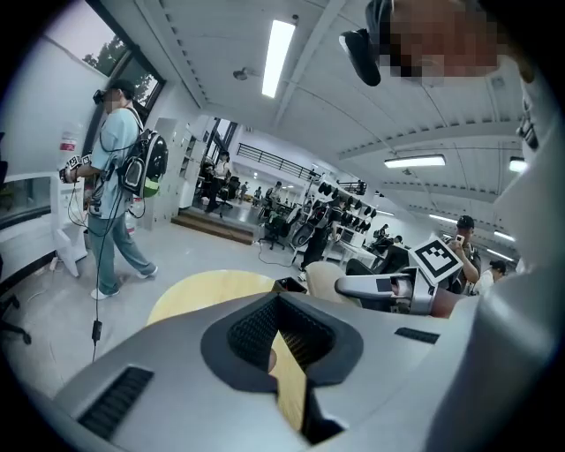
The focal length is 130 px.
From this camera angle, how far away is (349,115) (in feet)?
5.305

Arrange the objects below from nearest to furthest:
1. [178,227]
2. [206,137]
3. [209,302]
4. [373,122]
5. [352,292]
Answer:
[352,292]
[209,302]
[373,122]
[178,227]
[206,137]

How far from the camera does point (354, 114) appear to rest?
61.10 inches

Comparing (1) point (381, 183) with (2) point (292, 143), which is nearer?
(2) point (292, 143)

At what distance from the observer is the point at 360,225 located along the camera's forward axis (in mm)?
3114

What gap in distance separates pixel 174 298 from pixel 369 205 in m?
3.807

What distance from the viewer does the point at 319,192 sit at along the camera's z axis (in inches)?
106.41

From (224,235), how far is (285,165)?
3.251 metres

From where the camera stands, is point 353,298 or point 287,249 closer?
point 353,298

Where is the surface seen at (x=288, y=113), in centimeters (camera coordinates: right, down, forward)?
(16.6, -218.4, 214.1)

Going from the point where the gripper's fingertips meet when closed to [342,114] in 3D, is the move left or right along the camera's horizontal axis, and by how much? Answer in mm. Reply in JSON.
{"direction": "right", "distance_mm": 1003}

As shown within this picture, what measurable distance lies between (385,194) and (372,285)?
487.1 cm

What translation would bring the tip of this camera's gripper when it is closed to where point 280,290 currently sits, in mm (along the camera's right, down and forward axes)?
(-6, 158, 297)

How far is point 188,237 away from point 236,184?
254.4cm

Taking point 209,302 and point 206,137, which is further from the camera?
point 206,137

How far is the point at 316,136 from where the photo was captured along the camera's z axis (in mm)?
2672

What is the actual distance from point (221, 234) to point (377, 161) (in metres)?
3.833

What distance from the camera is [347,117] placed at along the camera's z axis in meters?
1.702

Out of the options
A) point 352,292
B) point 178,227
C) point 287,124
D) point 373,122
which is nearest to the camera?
point 352,292

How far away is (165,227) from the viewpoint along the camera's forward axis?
1942mm

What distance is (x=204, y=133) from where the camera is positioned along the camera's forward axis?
9.502 feet

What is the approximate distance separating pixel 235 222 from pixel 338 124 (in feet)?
9.578

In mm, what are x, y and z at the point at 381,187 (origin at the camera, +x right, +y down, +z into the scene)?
(3141, -1178, 3448)

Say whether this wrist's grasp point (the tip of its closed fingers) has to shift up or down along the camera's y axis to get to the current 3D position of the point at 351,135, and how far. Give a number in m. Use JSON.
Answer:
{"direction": "up", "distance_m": 1.810}

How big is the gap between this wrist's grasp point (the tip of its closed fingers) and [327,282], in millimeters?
114

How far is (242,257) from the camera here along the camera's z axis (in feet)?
6.909

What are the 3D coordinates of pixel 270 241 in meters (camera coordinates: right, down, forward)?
(-0.225, 0.386, 3.260)
